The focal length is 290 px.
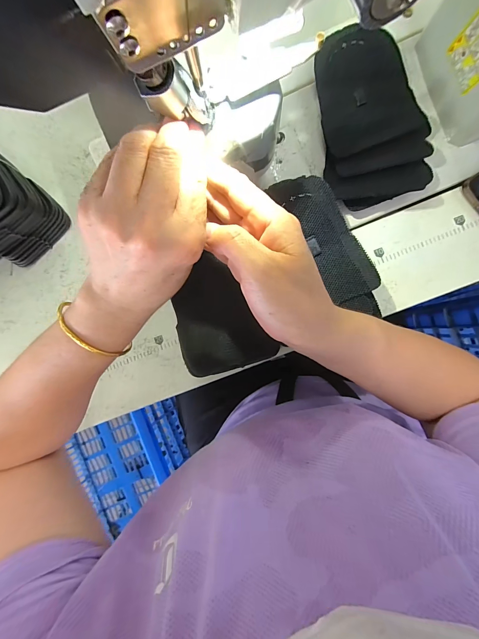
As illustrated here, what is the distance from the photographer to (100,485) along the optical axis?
930 millimetres

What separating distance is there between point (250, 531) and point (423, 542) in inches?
3.92

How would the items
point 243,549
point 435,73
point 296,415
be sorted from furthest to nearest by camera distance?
point 435,73, point 296,415, point 243,549

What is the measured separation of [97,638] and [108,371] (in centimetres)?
26.0

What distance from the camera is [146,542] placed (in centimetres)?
22.2

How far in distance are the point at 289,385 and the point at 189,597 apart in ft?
0.962

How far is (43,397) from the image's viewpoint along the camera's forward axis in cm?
23.0

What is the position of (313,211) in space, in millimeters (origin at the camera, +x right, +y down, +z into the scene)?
(77, -111, 300)

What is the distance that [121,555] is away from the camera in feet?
0.676

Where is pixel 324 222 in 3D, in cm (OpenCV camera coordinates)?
(8.9, -10.2, 30.5)

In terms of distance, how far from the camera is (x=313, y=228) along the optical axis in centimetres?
30.5

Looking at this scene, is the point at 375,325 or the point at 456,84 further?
the point at 456,84

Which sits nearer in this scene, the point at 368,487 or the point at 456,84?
the point at 368,487

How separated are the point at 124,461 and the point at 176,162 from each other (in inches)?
39.81

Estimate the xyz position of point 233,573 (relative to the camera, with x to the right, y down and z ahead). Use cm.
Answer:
(-0.4, 15.2, 17.4)

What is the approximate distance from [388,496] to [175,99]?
26.4 cm

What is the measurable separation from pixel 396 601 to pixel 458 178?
0.400 m

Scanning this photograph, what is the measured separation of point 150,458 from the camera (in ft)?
1.736

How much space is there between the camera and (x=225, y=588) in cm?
16.8

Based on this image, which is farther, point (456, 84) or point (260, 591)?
point (456, 84)

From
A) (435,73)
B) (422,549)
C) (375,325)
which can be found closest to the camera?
(422,549)

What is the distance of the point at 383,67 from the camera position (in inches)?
12.79

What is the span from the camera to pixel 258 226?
185 mm
